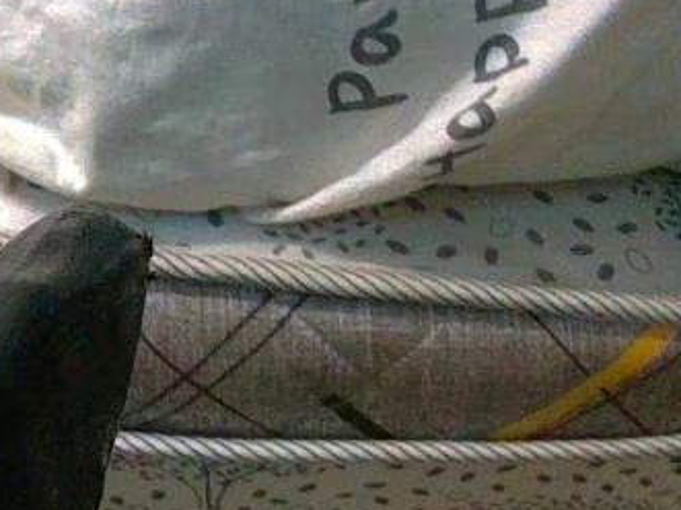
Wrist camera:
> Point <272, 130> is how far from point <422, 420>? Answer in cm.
11.7 cm
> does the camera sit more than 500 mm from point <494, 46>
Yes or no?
No
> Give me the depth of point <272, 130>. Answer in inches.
9.5 in
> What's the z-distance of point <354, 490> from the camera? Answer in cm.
32.6 cm
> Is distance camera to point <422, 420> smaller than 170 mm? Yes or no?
No
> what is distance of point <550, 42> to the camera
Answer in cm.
21.5 cm
